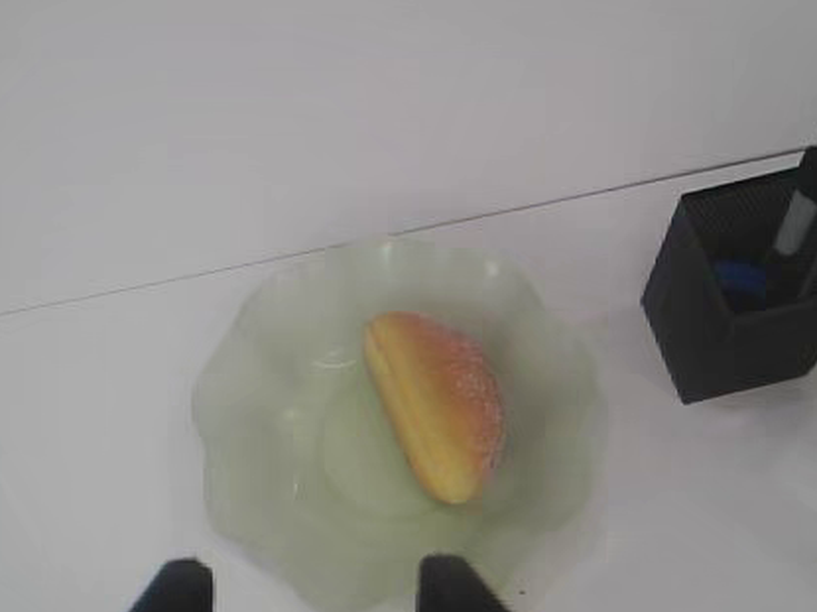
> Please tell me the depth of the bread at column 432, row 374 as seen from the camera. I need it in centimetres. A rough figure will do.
about 52 cm
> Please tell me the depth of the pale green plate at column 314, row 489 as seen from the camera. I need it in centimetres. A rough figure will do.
about 56 cm
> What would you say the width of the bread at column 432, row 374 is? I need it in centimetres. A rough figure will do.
about 6 cm
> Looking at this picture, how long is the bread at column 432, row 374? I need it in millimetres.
about 107 mm
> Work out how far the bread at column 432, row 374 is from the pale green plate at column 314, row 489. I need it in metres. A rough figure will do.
about 0.10 m
